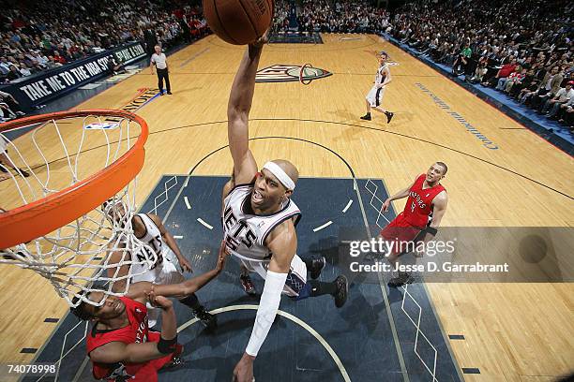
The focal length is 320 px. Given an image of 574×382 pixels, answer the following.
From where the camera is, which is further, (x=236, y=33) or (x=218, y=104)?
(x=218, y=104)

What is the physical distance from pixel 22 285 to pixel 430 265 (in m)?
5.36

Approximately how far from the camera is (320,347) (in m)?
3.28

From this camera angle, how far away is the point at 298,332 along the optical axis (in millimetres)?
3418

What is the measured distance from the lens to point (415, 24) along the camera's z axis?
2175 cm

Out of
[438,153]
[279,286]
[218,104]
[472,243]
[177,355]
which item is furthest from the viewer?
[218,104]

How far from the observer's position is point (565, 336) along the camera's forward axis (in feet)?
11.5

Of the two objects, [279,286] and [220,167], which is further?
[220,167]

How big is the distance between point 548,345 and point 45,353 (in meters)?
5.27

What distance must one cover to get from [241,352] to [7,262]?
7.22 ft

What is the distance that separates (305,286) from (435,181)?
1.87 m

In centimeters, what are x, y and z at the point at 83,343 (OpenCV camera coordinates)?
(-213, 159, 330)

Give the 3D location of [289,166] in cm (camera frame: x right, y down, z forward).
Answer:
(2, -18, 232)

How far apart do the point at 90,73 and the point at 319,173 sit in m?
10.6

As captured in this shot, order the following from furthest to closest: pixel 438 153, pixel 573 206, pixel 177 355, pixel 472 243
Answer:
pixel 438 153, pixel 573 206, pixel 472 243, pixel 177 355

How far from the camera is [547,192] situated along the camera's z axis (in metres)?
5.97

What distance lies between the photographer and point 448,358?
3250 millimetres

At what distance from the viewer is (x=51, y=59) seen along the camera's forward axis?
1231 centimetres

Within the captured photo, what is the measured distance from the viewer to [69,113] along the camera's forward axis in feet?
8.70

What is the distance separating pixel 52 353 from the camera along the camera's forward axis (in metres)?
3.21

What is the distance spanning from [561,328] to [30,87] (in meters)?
12.8

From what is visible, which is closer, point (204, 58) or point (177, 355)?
point (177, 355)

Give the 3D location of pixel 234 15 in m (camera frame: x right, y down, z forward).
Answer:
(-0.39, -1.33, 2.39)
